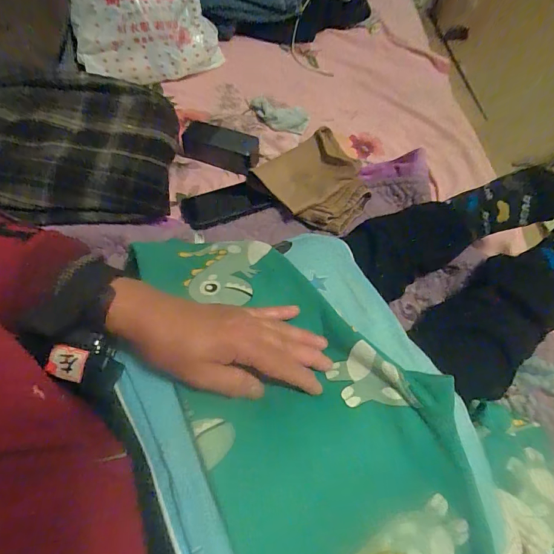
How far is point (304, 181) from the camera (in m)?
0.579
